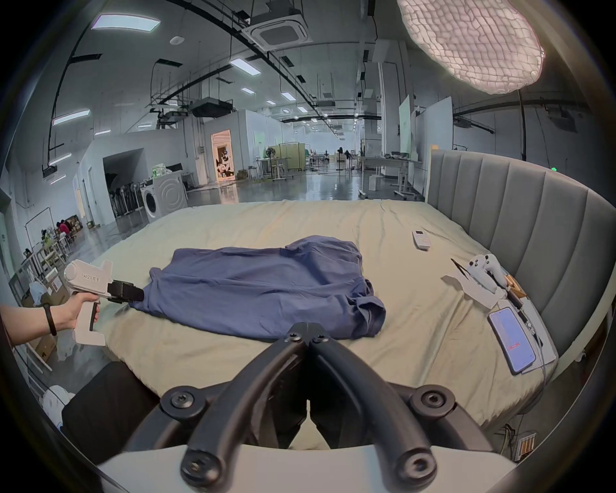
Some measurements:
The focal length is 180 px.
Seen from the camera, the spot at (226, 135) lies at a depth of 6.41 metres.
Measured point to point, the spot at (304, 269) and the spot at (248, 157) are 7.63 metres apart.
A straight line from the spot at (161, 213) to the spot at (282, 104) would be 6.90 metres long.
